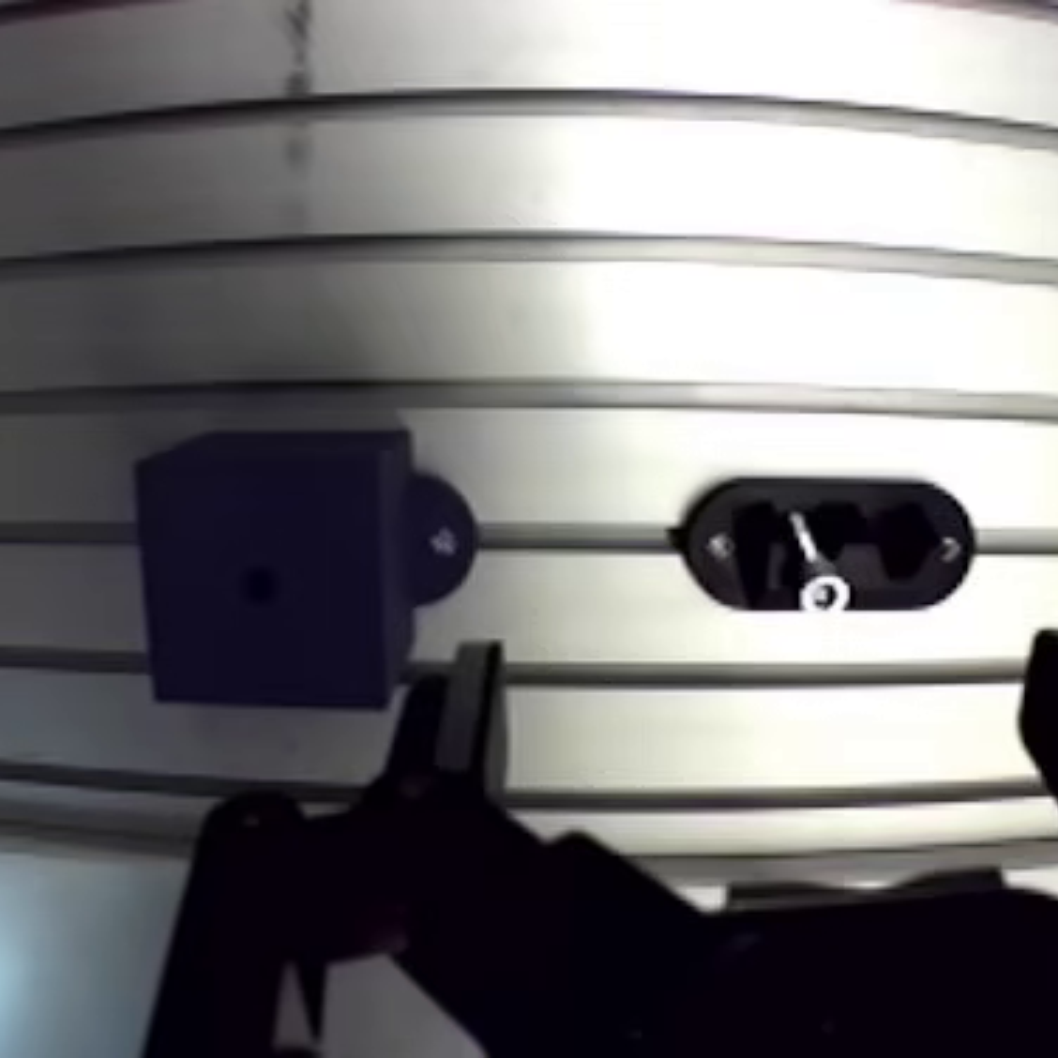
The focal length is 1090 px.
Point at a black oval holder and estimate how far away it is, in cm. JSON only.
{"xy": [834, 544], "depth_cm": 34.2}
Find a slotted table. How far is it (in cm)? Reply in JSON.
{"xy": [856, 308], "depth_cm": 35.7}
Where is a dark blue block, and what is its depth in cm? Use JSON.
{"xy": [271, 564], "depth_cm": 30.3}
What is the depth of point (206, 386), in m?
0.365
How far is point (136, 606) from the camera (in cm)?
37.8
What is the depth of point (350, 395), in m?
0.366
